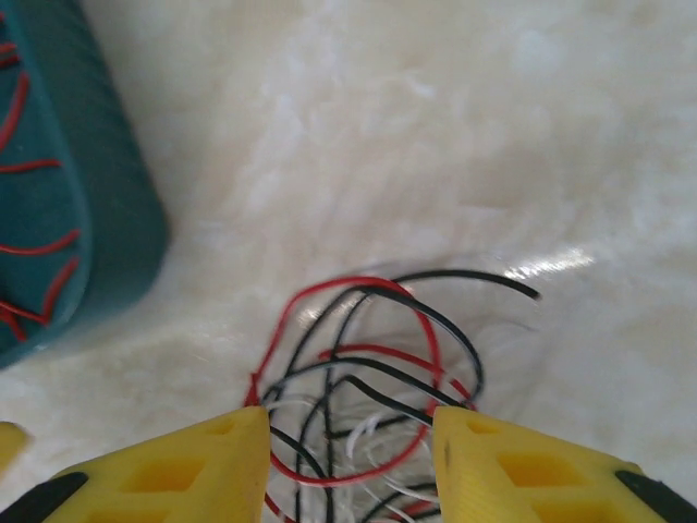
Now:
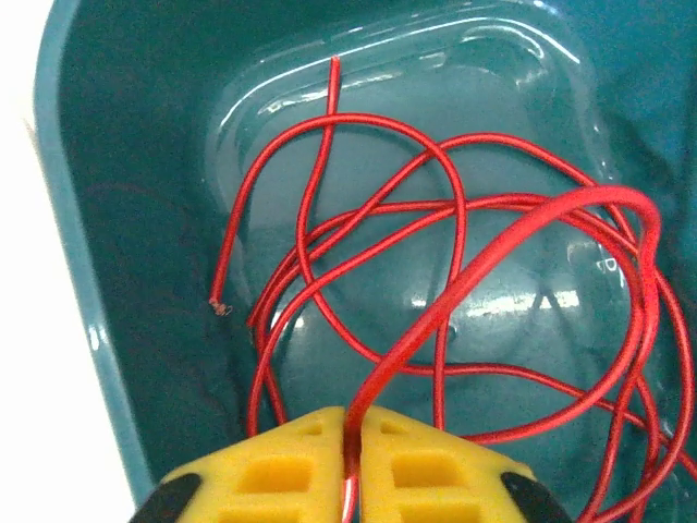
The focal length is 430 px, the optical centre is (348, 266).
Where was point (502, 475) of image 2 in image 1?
on the gripper
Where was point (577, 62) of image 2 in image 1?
out of view
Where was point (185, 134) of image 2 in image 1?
out of view
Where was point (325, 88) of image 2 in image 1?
out of view
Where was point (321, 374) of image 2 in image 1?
out of view
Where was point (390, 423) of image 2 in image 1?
on the gripper
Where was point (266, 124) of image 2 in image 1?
out of view
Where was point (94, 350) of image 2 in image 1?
out of view
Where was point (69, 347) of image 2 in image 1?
out of view
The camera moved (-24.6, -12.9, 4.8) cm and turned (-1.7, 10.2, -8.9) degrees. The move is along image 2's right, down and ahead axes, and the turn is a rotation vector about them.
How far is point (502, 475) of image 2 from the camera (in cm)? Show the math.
In image 1: it moves with the camera, so can't triangulate
Estimated depth ≈ 6.3 cm
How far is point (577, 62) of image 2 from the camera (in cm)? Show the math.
In image 1: out of view, so can't triangulate
Estimated depth ≈ 14.0 cm
